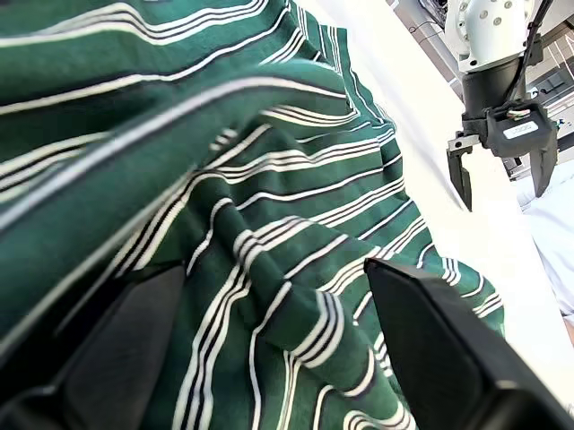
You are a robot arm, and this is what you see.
**Question:** Looking at this photo, is the surface at [510, 116] or the cloth at pixel [269, 134] farther from where the picture was taken? Tell me briefly.
**Answer:** The surface at [510, 116] is further away.

**Question:** what is distance between the surface at [413, 246] and the cloth at pixel [269, 134]
Measure in cm. Tell me briefly.
**Answer:** About 13.0 centimetres apart.

**Question:** camera to the surface at [413, 246] distance pls
Measure in cm. Tell me briefly.
**Answer:** The surface at [413, 246] sits about 19.7 centimetres away.

**Question:** Is the distance from the camera to the surface at [103, 356] greater than the distance to the surface at [218, 49]? Write 1 for yes and 0 for no.
**Answer:** 0

**Question:** How far is the surface at [321, 281] from me, looking through this camera in cm? Tell me briefly.
**Answer:** I'd say 12.7 centimetres.

**Question:** What depth does the camera see the surface at [171, 399] at in cm? Tell me briefly.
**Answer:** Somewhere near 8.3 centimetres.

**Question:** How far is the surface at [186, 17] from me, looking through this camera in cm? Tell me briefly.
**Answer:** I'd estimate 14.1 centimetres.

